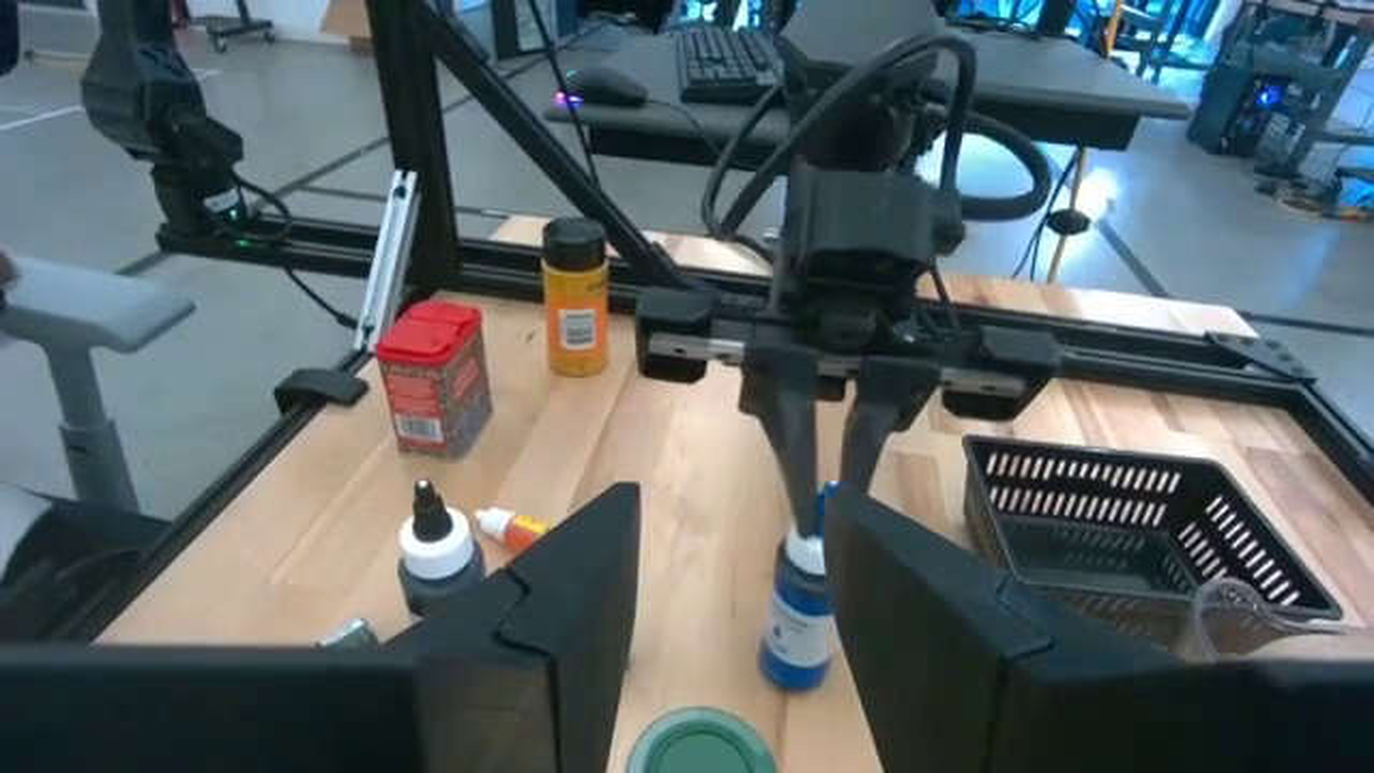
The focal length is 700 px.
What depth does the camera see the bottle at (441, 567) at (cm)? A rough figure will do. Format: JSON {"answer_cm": 28}
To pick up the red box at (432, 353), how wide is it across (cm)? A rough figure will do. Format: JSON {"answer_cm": 7}
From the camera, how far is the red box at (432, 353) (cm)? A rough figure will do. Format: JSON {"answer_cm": 41}
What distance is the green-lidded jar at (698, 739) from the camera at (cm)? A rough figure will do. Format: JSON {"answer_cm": 20}
